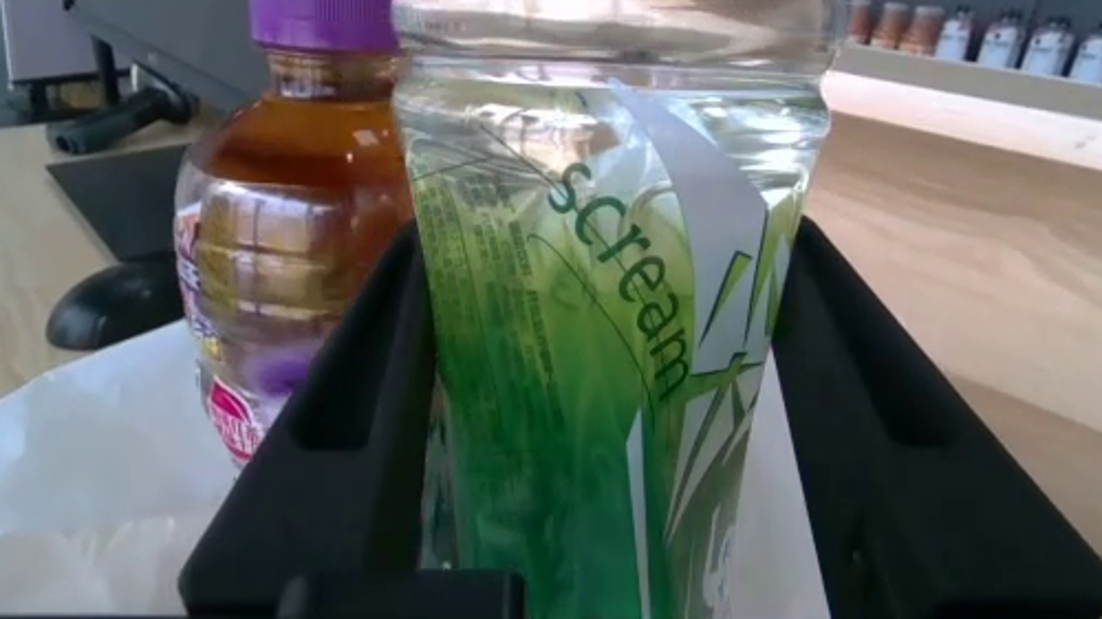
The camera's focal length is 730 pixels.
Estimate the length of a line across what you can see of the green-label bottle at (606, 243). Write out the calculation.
Real size ~ 5.0 cm
Edges: (422, 243), (792, 243)
Apparent size = 792 - 422 = 370 px
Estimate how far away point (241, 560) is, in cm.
6.7
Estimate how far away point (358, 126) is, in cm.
13.5
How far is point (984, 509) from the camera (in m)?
0.070
